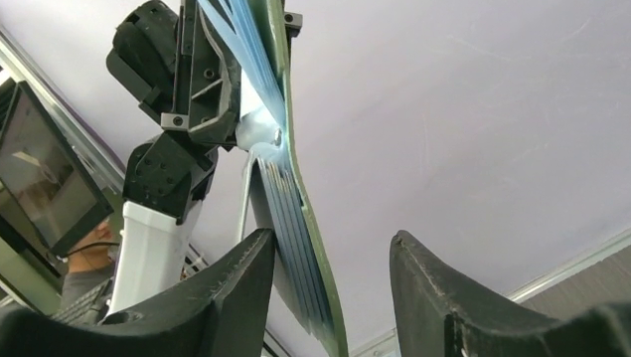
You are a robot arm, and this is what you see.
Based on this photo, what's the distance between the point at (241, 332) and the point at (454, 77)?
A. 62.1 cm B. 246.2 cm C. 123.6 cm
A
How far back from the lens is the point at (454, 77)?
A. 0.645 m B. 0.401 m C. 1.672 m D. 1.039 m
A
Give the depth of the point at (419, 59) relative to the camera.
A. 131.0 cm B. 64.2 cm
B
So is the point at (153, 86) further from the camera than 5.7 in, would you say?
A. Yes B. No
A
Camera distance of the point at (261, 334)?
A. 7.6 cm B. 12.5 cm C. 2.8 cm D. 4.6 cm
B
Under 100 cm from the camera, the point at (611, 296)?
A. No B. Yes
B
